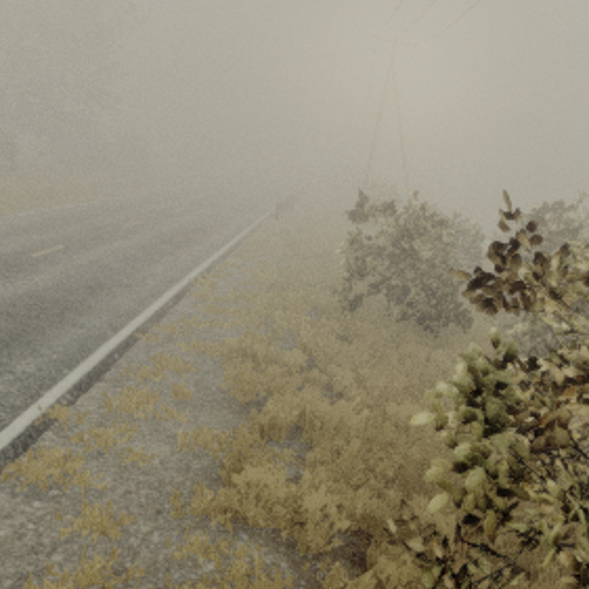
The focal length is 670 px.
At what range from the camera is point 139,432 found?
8.87 meters

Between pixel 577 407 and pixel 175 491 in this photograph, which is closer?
pixel 577 407

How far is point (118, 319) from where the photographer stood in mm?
13051

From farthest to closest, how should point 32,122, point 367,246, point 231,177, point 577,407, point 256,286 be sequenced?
point 231,177 > point 32,122 > point 256,286 > point 367,246 > point 577,407

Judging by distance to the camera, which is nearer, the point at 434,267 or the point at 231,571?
the point at 231,571

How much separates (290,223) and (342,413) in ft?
88.0

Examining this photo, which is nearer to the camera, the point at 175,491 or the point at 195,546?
the point at 195,546

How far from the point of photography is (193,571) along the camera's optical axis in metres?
6.29

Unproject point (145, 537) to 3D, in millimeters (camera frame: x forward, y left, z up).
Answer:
(6718, 1286, -2151)

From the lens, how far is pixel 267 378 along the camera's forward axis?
1013cm

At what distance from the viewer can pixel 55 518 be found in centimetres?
687

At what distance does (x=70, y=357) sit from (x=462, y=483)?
5993mm

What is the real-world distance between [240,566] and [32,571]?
1646mm

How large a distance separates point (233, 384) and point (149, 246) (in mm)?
11933

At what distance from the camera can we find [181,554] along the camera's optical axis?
650 cm

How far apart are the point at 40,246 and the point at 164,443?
11.6m

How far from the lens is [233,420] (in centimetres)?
955

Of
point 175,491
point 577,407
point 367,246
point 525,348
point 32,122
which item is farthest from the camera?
point 32,122

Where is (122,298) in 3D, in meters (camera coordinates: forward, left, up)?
(14.54, 3.41, 0.02)

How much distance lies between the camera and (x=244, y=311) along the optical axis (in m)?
15.2

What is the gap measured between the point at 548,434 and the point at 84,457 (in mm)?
5455

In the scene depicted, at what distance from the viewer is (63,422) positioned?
8.85 m

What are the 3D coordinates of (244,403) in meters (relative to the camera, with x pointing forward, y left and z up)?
(10.13, 0.65, -1.50)
